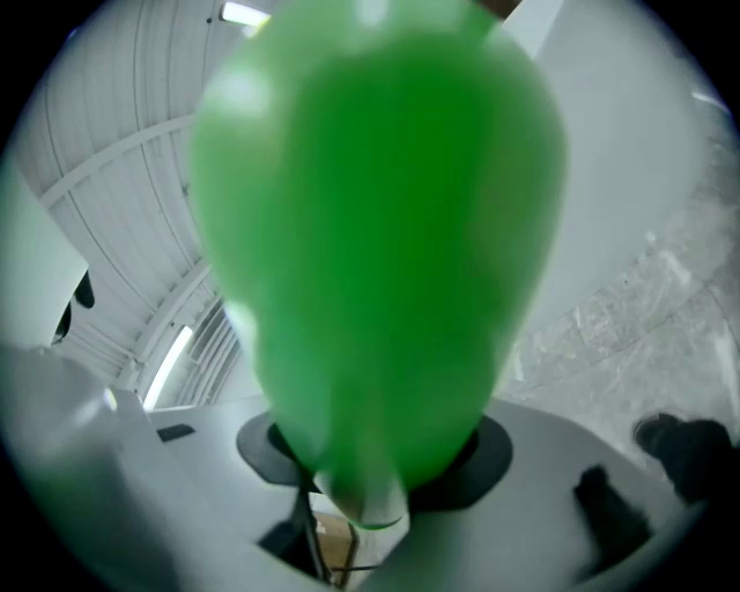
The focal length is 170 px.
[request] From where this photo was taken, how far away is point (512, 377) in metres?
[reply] 0.538
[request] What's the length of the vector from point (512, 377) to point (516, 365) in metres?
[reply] 0.047
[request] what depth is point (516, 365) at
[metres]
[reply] 0.545
